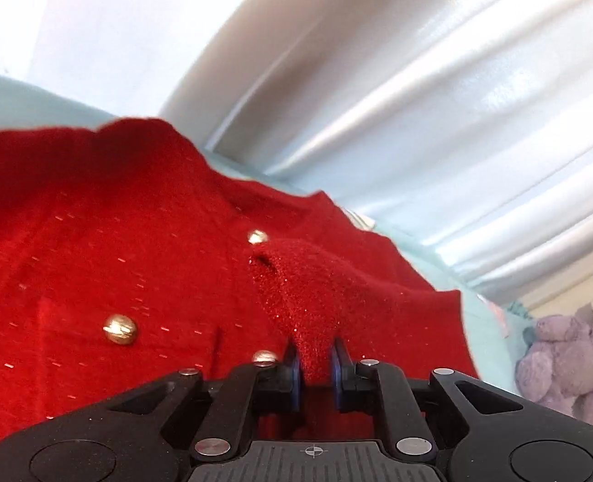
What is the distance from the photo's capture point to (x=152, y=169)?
0.253 m

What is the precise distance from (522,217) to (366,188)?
11.63 inches

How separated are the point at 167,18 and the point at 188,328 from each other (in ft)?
0.843

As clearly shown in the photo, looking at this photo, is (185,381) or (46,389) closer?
(185,381)

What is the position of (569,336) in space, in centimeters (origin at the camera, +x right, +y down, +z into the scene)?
(57.5, 19.1, 52.9)

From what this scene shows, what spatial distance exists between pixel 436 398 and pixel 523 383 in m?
0.598

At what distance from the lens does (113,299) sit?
0.195m

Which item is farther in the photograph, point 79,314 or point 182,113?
point 182,113

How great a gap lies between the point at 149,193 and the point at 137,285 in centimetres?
7.5

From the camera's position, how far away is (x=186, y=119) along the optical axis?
1.099 feet

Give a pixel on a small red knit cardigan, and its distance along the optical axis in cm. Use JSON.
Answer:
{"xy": [83, 238], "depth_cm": 20.2}

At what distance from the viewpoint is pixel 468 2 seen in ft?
0.748

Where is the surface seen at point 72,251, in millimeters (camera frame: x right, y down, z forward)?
(-149, 4, 192)

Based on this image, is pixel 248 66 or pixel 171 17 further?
pixel 248 66

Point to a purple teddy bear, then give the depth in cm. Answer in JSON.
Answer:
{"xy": [586, 357], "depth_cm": 49.8}

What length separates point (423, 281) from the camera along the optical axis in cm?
42.8

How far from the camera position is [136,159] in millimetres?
245

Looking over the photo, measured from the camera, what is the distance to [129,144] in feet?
0.792

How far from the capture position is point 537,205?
0.469 m
